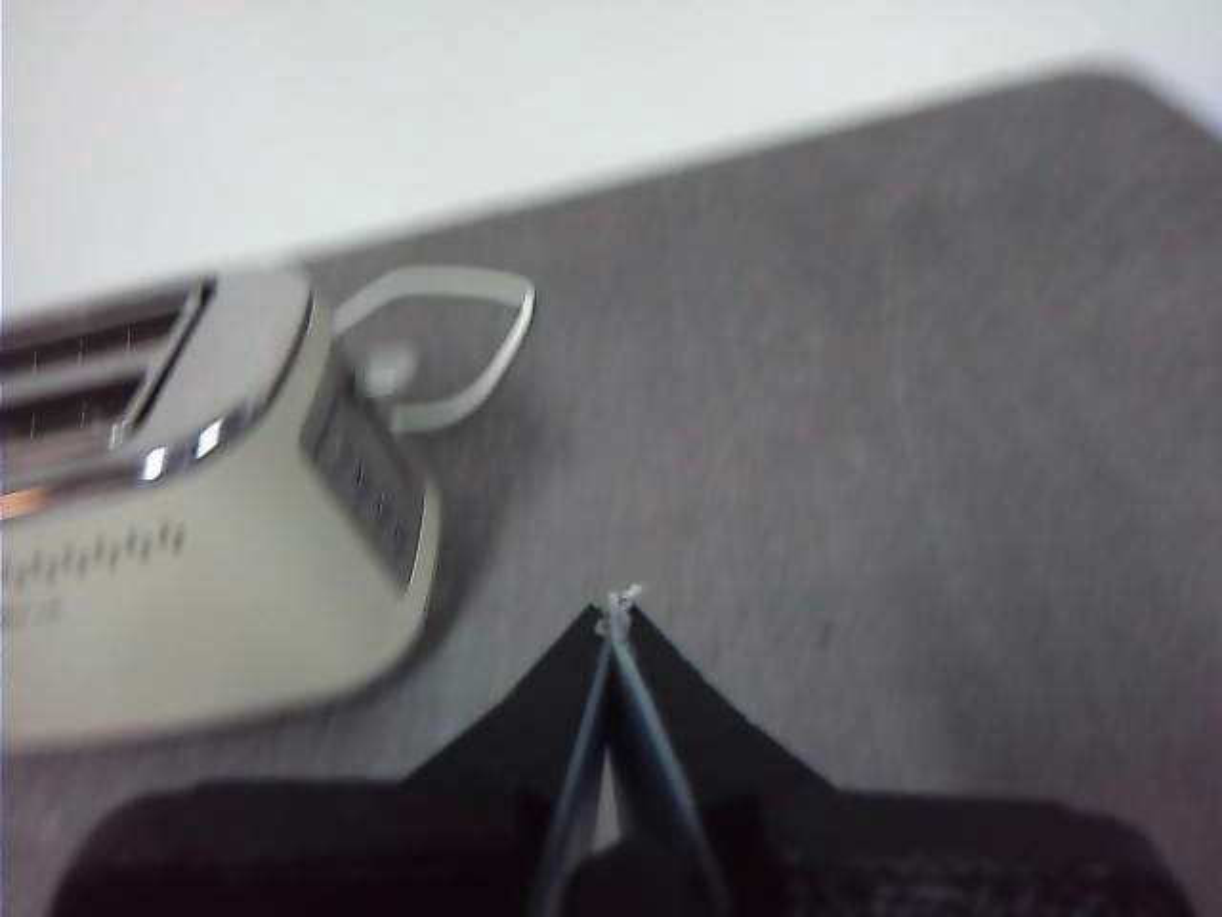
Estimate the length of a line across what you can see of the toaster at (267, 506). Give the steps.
Physical span ≈ 20.4 cm
Edges: (262, 272), (273, 709)
Span in pixels = √((273 − 262)² + (709 − 272)²) = 437 px
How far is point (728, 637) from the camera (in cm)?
41.5
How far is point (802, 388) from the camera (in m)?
0.53
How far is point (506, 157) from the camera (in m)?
0.77
